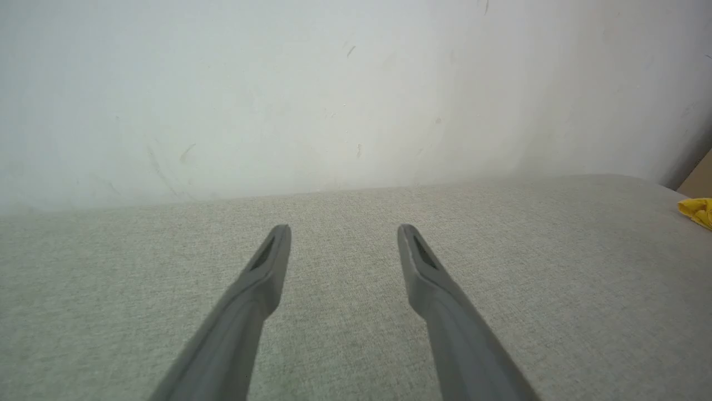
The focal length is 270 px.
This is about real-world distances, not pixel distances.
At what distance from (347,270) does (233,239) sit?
0.304 feet

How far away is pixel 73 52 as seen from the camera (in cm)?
24.4

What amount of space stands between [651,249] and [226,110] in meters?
0.449

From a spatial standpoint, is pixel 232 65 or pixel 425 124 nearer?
pixel 232 65

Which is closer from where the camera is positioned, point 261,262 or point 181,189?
point 261,262

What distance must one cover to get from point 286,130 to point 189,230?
180 mm

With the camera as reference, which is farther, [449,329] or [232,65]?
[232,65]

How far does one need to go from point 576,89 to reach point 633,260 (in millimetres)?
399

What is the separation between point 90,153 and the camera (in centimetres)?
29.6

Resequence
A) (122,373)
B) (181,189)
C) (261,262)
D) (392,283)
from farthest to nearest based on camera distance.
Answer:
(181,189) > (392,283) > (122,373) > (261,262)

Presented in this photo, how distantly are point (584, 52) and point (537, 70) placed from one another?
0.102 m

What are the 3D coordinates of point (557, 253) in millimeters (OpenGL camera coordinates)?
(163, -49, -219)

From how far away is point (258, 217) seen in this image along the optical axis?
0.240m

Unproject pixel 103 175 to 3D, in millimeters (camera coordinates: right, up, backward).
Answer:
(-295, 20, -313)

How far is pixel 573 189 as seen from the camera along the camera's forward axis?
34.5cm

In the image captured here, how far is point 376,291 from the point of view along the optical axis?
17.1 cm

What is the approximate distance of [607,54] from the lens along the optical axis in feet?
1.530

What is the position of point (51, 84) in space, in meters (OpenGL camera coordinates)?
(-0.296, 0.105, -0.251)

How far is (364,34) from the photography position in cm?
32.4

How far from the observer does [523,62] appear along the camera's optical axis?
0.419 m

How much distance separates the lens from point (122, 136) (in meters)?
0.298

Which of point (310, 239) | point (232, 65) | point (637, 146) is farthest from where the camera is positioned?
point (637, 146)
